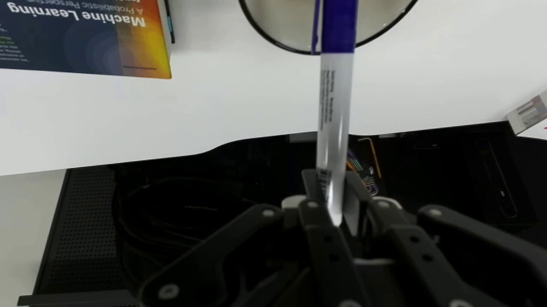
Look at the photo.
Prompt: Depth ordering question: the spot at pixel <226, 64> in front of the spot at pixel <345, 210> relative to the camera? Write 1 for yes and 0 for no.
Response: 0

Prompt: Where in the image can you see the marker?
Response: <335, 98>

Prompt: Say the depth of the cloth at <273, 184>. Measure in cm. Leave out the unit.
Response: Cloth not visible.

